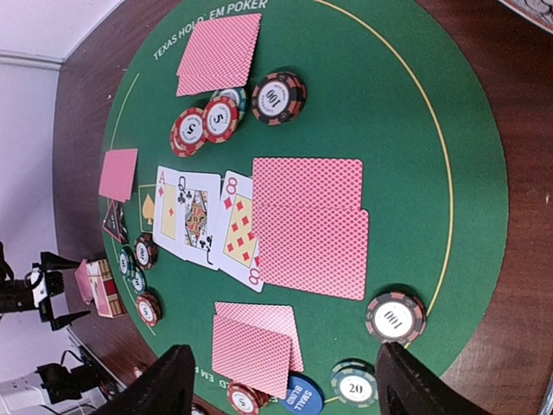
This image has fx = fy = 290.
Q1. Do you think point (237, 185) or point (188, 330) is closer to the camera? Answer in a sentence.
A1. Point (237, 185) is nearer.

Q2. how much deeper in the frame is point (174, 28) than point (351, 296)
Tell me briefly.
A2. 8.2 centimetres.

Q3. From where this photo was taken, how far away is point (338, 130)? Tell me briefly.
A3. Around 19.2 centimetres.

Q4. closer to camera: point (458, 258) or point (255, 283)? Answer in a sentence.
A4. Point (458, 258) is closer to the camera.

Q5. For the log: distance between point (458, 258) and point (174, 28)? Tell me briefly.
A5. About 35.2 centimetres, straight-line.

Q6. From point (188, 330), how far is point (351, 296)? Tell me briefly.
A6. Approximately 19.9 centimetres.

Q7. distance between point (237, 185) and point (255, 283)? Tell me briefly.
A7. Around 8.3 centimetres.

